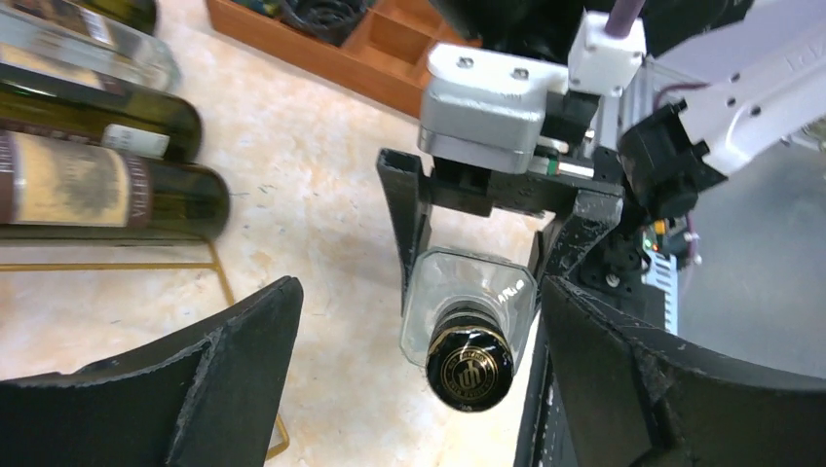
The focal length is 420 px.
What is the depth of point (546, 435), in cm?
37.5
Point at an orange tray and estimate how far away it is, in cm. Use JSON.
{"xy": [354, 63], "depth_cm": 47.8}
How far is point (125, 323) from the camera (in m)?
0.35
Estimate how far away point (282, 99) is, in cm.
48.9
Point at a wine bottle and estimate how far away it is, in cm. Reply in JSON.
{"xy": [81, 192], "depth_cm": 27.2}
